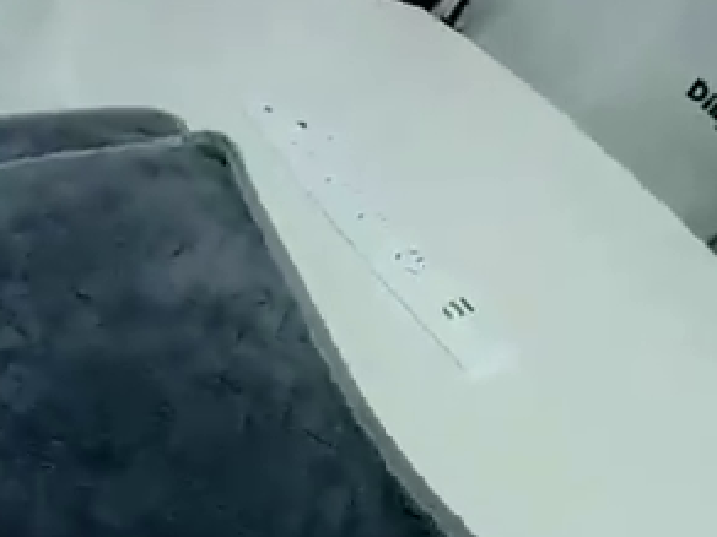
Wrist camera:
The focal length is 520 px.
<question>please estimate depth for the spot at pixel <597, 356>
Roughly is fine.</question>
<answer>0.33 m</answer>
<question>Quick one: depth of the spot at pixel <197, 457>? Roughly is fine.</question>
<answer>0.18 m</answer>
<question>When you look at this photo, can you tell me which of the two, the spot at pixel <170, 297> or the spot at pixel <131, 155>, is positioned farther away from the camera that took it?</question>
<answer>The spot at pixel <131, 155></answer>
<question>What depth would a depth sensor at the camera report for the spot at pixel <674, 400>? Roughly is fine.</question>
<answer>0.33 m</answer>
<question>Along the viewing direction, how far away is the spot at pixel <273, 386>? Roughly is fine.</question>
<answer>0.21 m</answer>
<question>need distance the spot at pixel <273, 386> to the spot at pixel <511, 422>
Roughly is fine.</question>
<answer>0.13 m</answer>
<question>Let me check the distance from the spot at pixel <131, 155> to the spot at pixel <597, 356>. Roughly is fine.</question>
<answer>0.34 m</answer>
